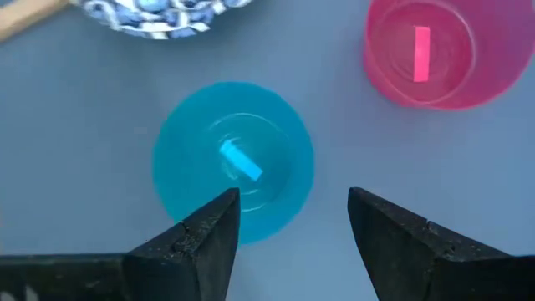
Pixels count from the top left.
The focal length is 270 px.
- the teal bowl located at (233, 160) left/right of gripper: Left
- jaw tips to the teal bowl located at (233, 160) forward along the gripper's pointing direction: 5.4 inches
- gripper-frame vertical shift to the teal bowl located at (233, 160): Down by 1.5 inches
